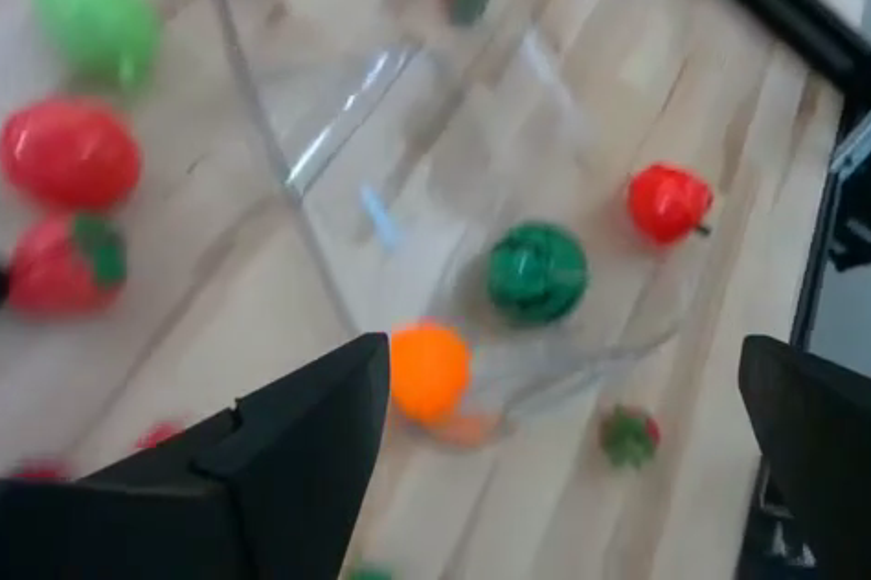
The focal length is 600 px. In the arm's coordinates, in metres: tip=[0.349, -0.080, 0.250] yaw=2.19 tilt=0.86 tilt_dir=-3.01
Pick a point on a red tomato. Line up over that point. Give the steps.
Red tomato: at (70, 156)
Spot straight below the gripper: (312, 447)
Gap right in the image ≈ -0.129 m
Gap up in the image ≈ 0.118 m
Image right, in the arm's axes = (cos(yaw), sin(yaw)) = (cos(2.19), sin(2.19)) = (-0.580, 0.814)
Image up, in the arm's axes = (-sin(yaw), cos(yaw)) = (-0.814, -0.580)
Move = gap right × image right + gap up × image up = -0.129 × (-0.580, 0.814) + 0.118 × (-0.814, -0.580) = (-0.021, -0.173) m
Goal = tip + move = (0.349, -0.080) + (-0.021, -0.173) = (0.328, -0.253) m
Distance to move = √((-0.021)² + (-0.173)²) = 0.174 m
Lined up already (within 0.02 m)? 0.174 ≥ 0.02, so no
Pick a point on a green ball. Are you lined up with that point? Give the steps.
Green ball: at (94, 10)
Spot straight below the gripper: (312, 447)
Gap right in the image ≈ -0.136 m
Gap up in the image ≈ 0.192 m
Image right, in the arm's axes = (cos(yaw), sin(yaw)) = (cos(2.19), sin(2.19)) = (-0.580, 0.814)
Image up, in the arm's axes = (-sin(yaw), cos(yaw)) = (-0.814, -0.580)
Move = gap right × image right + gap up × image up = -0.136 × (-0.580, 0.814) + 0.192 × (-0.814, -0.580) = (-0.077, -0.222) m
Goal = tip + move = (0.349, -0.080) + (-0.077, -0.222) = (0.272, -0.302) m
Distance to move = √((-0.077)² + (-0.222)²) = 0.235 m
Lined up (within 0.02 m)? 0.235 ≥ 0.02, so no
